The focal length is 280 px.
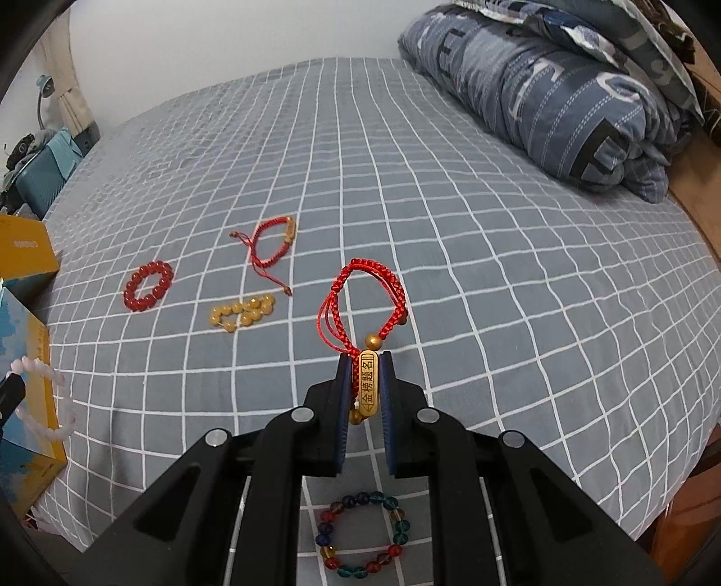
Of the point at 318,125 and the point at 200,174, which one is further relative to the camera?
the point at 318,125

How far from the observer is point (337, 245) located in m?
0.27

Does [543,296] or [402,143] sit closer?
[543,296]

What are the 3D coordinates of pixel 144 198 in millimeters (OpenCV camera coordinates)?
(-432, -185, 384)

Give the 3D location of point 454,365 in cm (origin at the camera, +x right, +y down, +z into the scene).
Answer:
(6.6, 5.5, 20.0)

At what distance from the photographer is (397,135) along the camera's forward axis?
1.498 ft

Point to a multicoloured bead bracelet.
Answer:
(363,537)

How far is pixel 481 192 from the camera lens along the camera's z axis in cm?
32.5

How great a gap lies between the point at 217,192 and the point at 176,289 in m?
0.19

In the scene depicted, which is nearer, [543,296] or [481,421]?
[481,421]

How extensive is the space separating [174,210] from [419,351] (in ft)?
1.34

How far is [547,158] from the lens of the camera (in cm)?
36.4

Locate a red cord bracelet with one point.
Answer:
(367,307)

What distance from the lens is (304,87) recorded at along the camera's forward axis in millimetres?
646

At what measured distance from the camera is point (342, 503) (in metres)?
0.14

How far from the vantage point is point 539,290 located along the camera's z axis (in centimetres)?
23.0

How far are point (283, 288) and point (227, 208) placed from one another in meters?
0.18

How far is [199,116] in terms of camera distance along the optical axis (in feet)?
2.03

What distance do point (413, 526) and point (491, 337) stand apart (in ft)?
0.51
